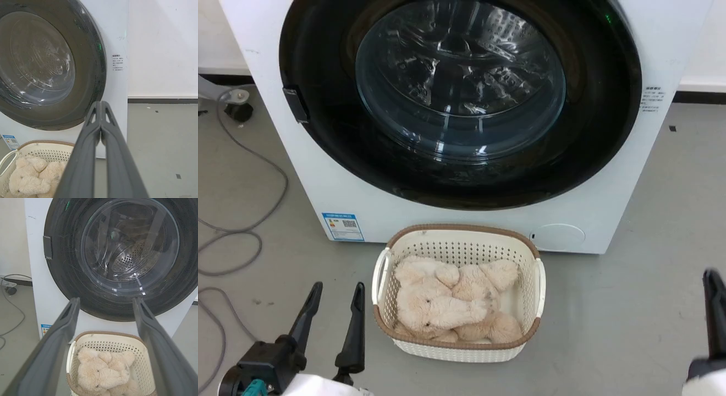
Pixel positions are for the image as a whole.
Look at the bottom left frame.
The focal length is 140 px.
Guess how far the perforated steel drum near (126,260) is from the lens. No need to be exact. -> About 48 centimeters.
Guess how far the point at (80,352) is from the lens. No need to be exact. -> About 49 centimeters.
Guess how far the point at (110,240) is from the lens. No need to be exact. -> About 43 centimeters.
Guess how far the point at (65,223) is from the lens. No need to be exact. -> About 35 centimeters.
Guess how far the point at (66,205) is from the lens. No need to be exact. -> About 32 centimeters.
